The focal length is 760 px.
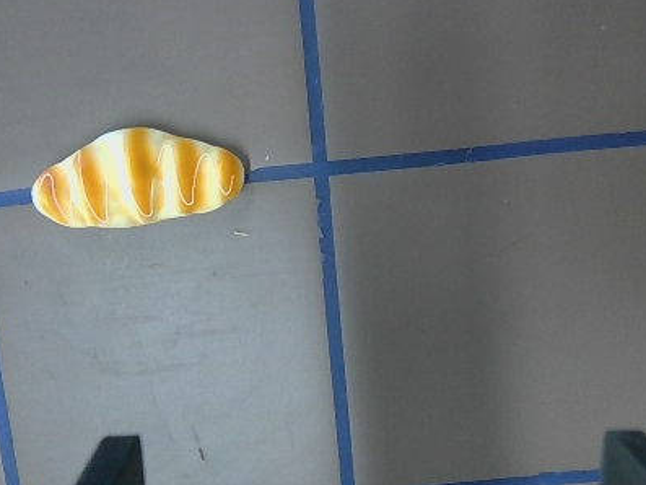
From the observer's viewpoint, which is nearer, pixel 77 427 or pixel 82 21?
pixel 82 21

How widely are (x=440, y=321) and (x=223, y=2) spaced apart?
258 mm

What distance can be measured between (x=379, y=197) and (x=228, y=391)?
17.2 cm

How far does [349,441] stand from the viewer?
54.1cm

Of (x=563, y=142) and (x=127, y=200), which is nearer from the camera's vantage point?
(x=127, y=200)

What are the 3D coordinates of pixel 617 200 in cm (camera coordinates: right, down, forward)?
(20.0, -2.8, 51.9)

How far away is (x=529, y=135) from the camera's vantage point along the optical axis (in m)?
0.512

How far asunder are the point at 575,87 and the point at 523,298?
0.146 metres

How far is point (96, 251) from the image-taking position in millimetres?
518

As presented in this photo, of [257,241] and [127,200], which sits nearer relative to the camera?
[127,200]

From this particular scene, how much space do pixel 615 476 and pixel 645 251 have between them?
423 millimetres

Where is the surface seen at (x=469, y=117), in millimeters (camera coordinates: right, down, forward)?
(97, -83, 509)

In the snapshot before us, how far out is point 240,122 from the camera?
0.507m

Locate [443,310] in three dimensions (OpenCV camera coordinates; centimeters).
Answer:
(8.4, 4.7, 52.8)

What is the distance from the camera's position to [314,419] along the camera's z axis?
0.538 metres

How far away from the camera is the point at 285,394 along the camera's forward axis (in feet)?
1.757

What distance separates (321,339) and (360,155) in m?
0.130

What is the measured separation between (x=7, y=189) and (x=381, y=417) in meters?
0.301

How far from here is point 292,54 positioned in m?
0.502

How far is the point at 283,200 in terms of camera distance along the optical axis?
51.5 centimetres

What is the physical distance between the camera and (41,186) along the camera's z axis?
0.485m
